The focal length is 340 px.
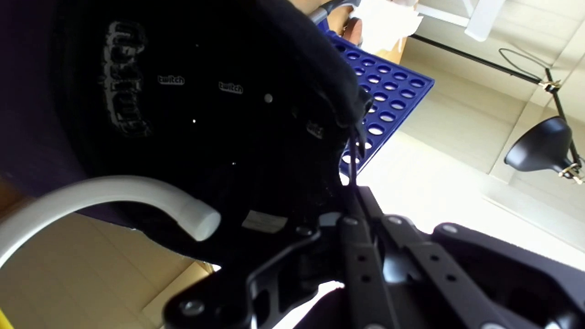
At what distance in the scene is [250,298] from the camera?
0.092m

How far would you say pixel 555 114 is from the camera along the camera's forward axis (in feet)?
4.990

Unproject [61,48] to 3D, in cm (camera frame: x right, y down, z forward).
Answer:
(-13.6, -6.9, 19.7)

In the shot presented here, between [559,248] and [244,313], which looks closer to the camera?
[244,313]

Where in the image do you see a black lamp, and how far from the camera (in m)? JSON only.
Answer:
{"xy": [541, 146], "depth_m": 1.004}

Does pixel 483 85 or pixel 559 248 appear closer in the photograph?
pixel 559 248

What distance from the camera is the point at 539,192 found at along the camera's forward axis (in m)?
1.293

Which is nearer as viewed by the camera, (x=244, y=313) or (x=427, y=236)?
(x=244, y=313)

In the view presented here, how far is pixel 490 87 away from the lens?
64.30 inches

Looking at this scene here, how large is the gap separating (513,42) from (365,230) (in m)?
1.718

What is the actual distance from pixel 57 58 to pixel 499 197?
4.712 feet

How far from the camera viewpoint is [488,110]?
1568mm

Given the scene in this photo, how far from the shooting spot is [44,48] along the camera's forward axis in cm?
18.8

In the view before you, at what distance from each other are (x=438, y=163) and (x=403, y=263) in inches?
55.13

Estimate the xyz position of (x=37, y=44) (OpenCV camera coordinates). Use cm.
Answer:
(-14.1, -6.7, 18.5)

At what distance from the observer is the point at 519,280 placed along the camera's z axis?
100 millimetres

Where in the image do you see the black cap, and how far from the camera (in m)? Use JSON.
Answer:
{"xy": [205, 110], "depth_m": 0.255}

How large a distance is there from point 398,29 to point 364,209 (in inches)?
30.82

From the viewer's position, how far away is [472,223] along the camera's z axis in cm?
122.2
